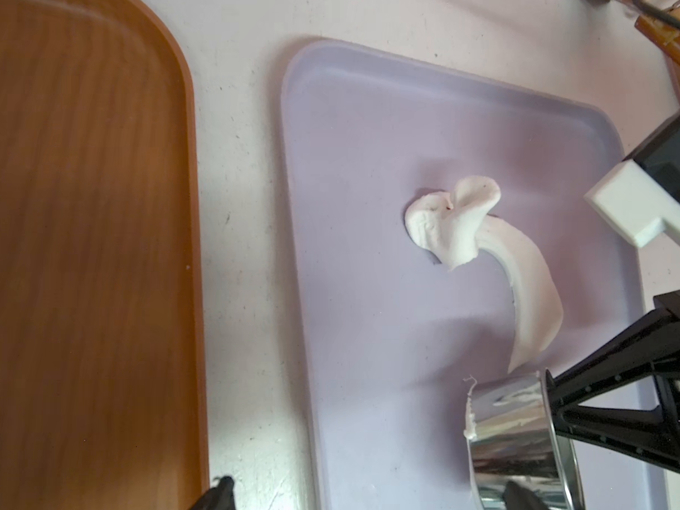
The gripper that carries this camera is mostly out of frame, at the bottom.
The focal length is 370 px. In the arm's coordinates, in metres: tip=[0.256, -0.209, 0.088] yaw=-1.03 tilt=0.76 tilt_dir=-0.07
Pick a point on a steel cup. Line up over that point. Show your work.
Steel cup: at (512, 438)
Spot straight below the gripper: (281, 445)
Gap right in the picture ≈ 0.092 m
Gap up in the picture ≈ 0.000 m
Picture right, in the arm's axes = (cos(yaw), sin(yaw)) = (cos(-1.03), sin(-1.03)) = (0.515, -0.857)
Picture up, in the arm's axes = (-sin(yaw), cos(yaw)) = (0.857, 0.515)
Move = gap right × picture right + gap up × picture up = 0.092 × (0.515, -0.857) + 0.000 × (0.857, 0.515) = (0.047, -0.079) m
New position = tip + move = (0.256, -0.209) + (0.047, -0.079) = (0.303, -0.288) m
Distance to move = √(0.047² + (-0.079)²) = 0.092 m
Already lined up (within 0.02 m)? 0.092 ≥ 0.02, so no
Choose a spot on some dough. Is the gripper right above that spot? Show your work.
Dough: at (451, 229)
Spot straight below the gripper: (281, 445)
Gap right in the picture ≈ 0.075 m
Gap up in the picture ≈ 0.094 m
Picture right, in the arm's axes = (cos(yaw), sin(yaw)) = (cos(-1.03), sin(-1.03)) = (0.515, -0.857)
Picture up, in the arm's axes = (-sin(yaw), cos(yaw)) = (0.857, 0.515)
Move = gap right × picture right + gap up × picture up = 0.075 × (0.515, -0.857) + 0.094 × (0.857, 0.515) = (0.119, -0.016) m
New position = tip + move = (0.256, -0.209) + (0.119, -0.016) = (0.375, -0.225) m
Distance to move = √(0.119² + (-0.016)²) = 0.120 m
Lined up (within 0.02 m)? 0.120 ≥ 0.02, so no
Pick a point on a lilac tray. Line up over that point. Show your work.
Lilac tray: at (349, 142)
Spot straight below the gripper: (281, 445)
Gap right in the picture ≈ 0.029 m
Gap up in the picture ≈ 0.134 m
Picture right, in the arm's axes = (cos(yaw), sin(yaw)) = (cos(-1.03), sin(-1.03)) = (0.515, -0.857)
Picture up, in the arm's axes = (-sin(yaw), cos(yaw)) = (0.857, 0.515)
Move = gap right × picture right + gap up × picture up = 0.029 × (0.515, -0.857) + 0.134 × (0.857, 0.515) = (0.130, 0.044) m
New position = tip + move = (0.256, -0.209) + (0.130, 0.044) = (0.386, -0.165) m
Distance to move = √(0.130² + 0.044²) = 0.137 m
Already lined up (within 0.02 m)? 0.137 ≥ 0.02, so no
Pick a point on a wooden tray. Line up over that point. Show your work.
Wooden tray: at (2, 259)
Spot straight below the gripper: (281, 445)
Gap right in the picture ≈ -0.095 m
Gap up in the picture ≈ 0.065 m
Picture right, in the arm's axes = (cos(yaw), sin(yaw)) = (cos(-1.03), sin(-1.03)) = (0.515, -0.857)
Picture up, in the arm's axes = (-sin(yaw), cos(yaw)) = (0.857, 0.515)
Move = gap right × picture right + gap up × picture up = -0.095 × (0.515, -0.857) + 0.065 × (0.857, 0.515) = (0.007, 0.115) m
New position = tip + move = (0.256, -0.209) + (0.007, 0.115) = (0.263, -0.094) m
Distance to move = √(0.007² + 0.115²) = 0.115 m
Already lined up (within 0.02 m)? 0.115 ≥ 0.02, so no
